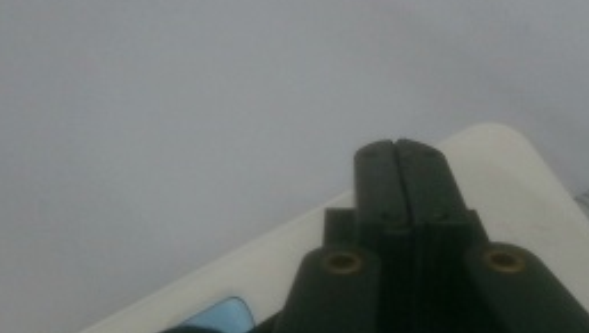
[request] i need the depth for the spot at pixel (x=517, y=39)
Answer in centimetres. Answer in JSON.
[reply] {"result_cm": 17.0}
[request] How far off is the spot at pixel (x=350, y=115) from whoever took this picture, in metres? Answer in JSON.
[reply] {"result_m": 0.166}
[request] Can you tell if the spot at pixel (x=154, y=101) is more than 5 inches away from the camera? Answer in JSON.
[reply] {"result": true}
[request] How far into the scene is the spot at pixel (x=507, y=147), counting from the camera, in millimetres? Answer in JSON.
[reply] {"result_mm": 126}
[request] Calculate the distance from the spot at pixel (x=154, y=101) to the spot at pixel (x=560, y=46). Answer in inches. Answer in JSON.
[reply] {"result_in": 5.7}
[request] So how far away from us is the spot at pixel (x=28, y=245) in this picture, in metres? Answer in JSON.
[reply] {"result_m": 0.164}
